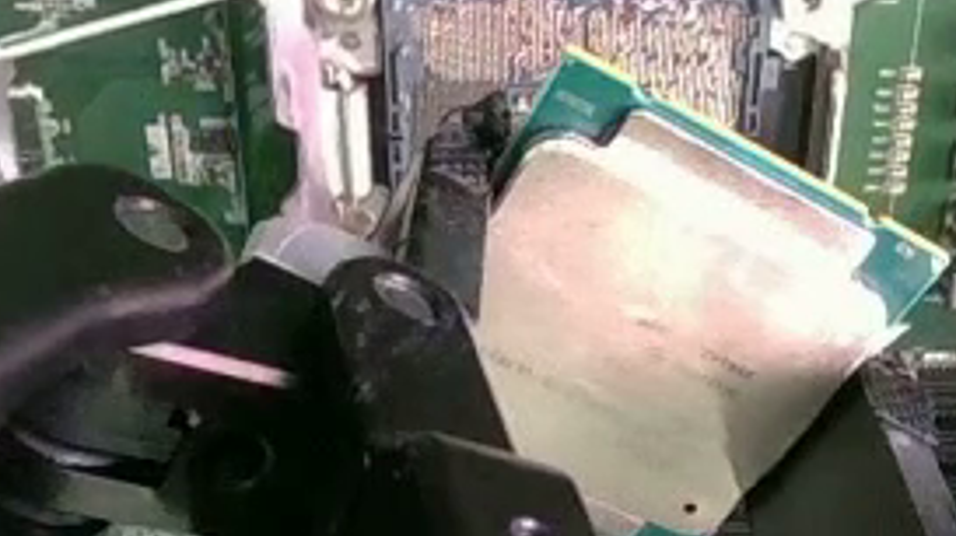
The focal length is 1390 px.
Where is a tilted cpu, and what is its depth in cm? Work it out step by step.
Pixel: (677, 289)
Edges: (488, 223), (813, 418)
Span in pixels = √((813 − 488)² + (418 − 223)²) = 379 px
Physical span ≈ 4.1 cm
Distance from the camera = focal length × physical span / span in pixels = 1390 × 4.1 / 379 = 15.0 cm
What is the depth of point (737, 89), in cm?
21.7
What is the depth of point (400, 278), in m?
0.122
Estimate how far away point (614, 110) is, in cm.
14.8
